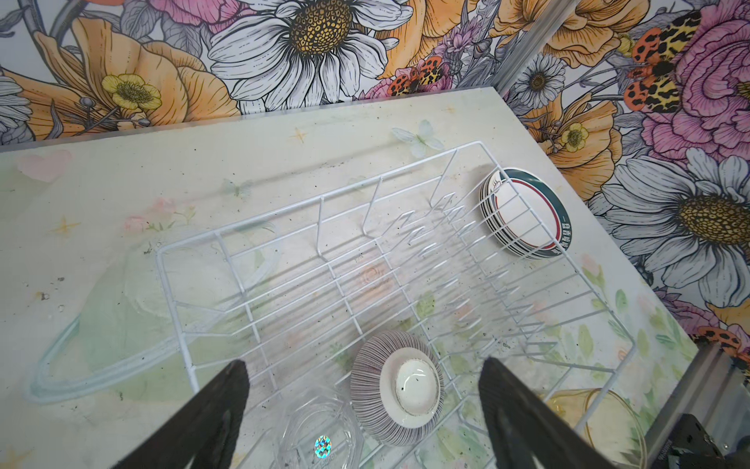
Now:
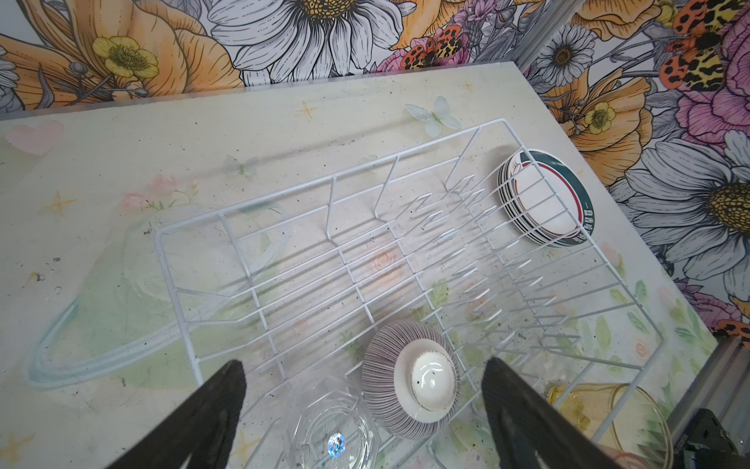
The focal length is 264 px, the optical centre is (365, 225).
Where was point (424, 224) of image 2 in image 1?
[410, 239]
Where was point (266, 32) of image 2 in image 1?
[261, 67]
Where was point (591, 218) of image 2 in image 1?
[568, 231]
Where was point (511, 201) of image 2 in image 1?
[491, 215]
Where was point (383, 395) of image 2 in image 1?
[370, 402]
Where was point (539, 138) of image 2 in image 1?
[517, 157]
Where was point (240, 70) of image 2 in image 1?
[237, 101]
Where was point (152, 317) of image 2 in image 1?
[150, 332]
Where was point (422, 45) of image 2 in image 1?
[406, 74]
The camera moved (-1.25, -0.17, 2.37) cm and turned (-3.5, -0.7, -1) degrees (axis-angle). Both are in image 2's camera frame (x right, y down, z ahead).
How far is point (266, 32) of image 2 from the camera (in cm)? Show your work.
Same point in image 1: (261, 67)
Lens distortion: small, but non-square pixels can throw off triangulation
Estimated depth ~ 38.7 cm
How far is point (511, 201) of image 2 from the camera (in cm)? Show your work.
Same point in image 1: (491, 215)
Lens distortion: small
Corrected for the turn = (491, 215) rotated by (3.5, 0.7, 1) degrees = (496, 201)
Shift in x = 496 - 511 = -15 px
Pixels from centre = 496 - 365 = 131 px
Depth = (focal length * move right - pixels from centre * move ahead) / shift = (264 * (-1.25) - 131 * 2.37) / (-15) = (-330 - 310.47) / (-15) = -640.47 / (-15) = 42.7 cm
